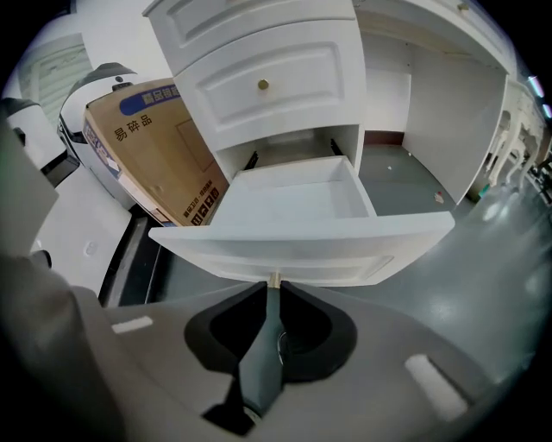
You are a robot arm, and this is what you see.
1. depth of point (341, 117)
21 cm
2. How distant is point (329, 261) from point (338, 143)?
45 cm
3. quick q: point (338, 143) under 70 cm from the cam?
Yes
